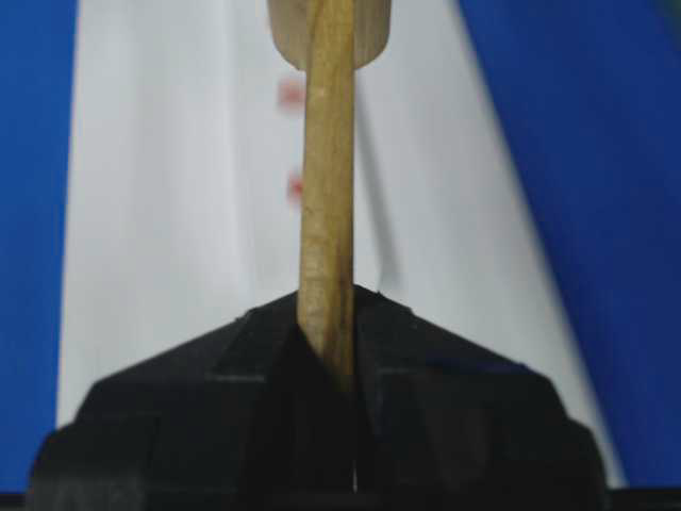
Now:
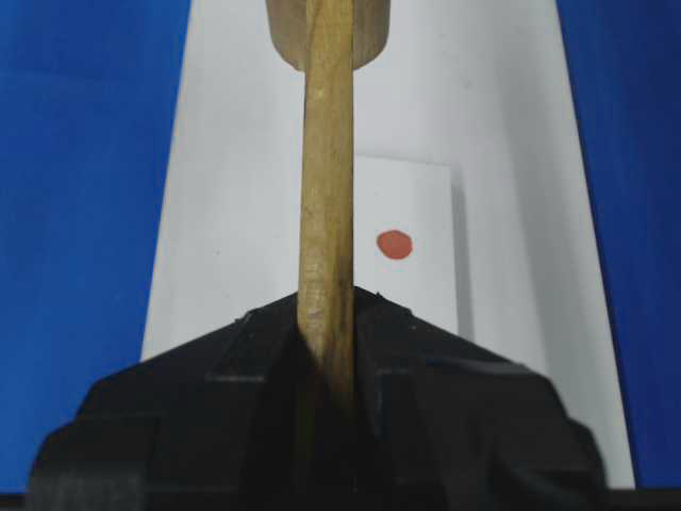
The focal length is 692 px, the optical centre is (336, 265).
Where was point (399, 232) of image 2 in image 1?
out of view
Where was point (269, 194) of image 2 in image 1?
out of view
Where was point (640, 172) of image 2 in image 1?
out of view
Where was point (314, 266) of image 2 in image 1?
moved
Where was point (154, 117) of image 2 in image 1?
out of view
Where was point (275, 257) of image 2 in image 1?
[183, 17]
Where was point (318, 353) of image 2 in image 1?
moved
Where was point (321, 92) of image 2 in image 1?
moved
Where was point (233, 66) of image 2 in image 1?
out of view
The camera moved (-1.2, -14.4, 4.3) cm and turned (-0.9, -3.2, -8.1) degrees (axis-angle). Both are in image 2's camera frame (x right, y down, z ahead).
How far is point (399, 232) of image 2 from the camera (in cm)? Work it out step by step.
In image 1: out of view, so can't triangulate
Depth by eye ≈ 33.2 cm
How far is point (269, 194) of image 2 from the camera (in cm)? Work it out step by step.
In image 1: out of view, so can't triangulate
Depth by eye ≈ 34.6 cm
